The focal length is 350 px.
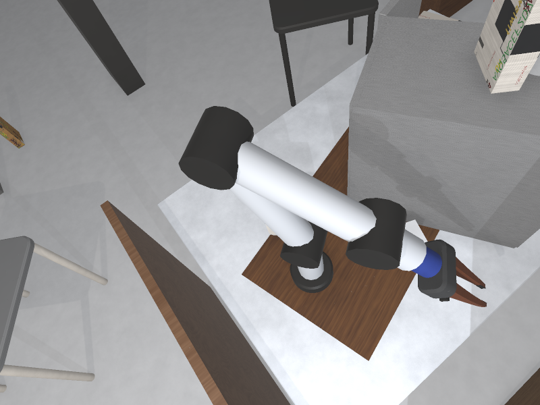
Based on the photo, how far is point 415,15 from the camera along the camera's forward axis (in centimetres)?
74.0

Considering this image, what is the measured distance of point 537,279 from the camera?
125.7 cm

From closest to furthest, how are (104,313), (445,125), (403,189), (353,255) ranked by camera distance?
(353,255), (445,125), (403,189), (104,313)

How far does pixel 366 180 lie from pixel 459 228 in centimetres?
21.9

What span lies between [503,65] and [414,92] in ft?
0.367

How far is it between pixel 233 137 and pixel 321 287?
1.387 ft

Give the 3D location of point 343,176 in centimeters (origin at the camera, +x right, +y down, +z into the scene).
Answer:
(17.8, -6.3, 85.5)

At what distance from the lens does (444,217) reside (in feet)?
2.304

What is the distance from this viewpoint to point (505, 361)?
115.6cm

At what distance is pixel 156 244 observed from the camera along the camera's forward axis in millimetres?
1006

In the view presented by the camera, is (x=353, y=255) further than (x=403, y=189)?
No

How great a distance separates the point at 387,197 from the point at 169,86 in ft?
5.831

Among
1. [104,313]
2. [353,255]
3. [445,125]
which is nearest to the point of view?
[353,255]

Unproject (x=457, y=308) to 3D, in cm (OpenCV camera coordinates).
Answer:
(35.7, 20.2, 67.2)

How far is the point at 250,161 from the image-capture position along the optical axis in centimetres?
40.3

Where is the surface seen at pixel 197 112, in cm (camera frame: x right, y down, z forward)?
(-40.5, -50.3, 196.7)

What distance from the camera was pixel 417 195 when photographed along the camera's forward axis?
26.39 inches

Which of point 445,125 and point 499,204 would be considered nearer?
point 445,125

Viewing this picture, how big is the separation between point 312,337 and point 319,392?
95 millimetres

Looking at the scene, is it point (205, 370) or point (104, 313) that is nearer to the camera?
point (205, 370)

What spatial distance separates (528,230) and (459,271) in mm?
204

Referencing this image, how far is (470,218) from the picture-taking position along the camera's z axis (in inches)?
26.41

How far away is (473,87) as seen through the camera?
0.510m
